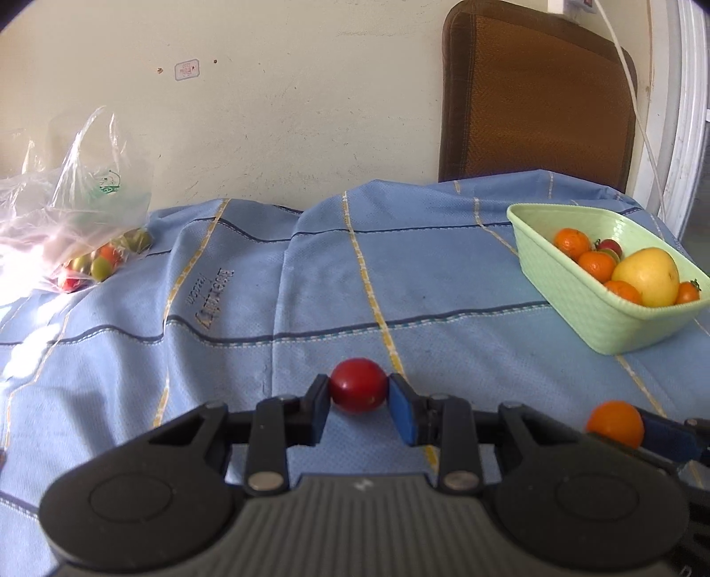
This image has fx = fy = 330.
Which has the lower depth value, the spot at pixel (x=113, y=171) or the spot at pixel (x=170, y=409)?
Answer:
Weighing the spot at pixel (x=113, y=171) against the spot at pixel (x=170, y=409) for camera distance, the nearer is the spot at pixel (x=170, y=409).
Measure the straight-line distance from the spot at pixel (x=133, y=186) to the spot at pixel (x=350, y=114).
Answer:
Straight-line distance, the spot at pixel (x=133, y=186) to the spot at pixel (x=350, y=114): 26.3 centimetres.
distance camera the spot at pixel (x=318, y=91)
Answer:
The distance from the camera to the spot at pixel (x=318, y=91) is 33.2 centimetres.
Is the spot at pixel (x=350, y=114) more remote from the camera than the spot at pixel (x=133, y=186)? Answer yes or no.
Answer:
yes
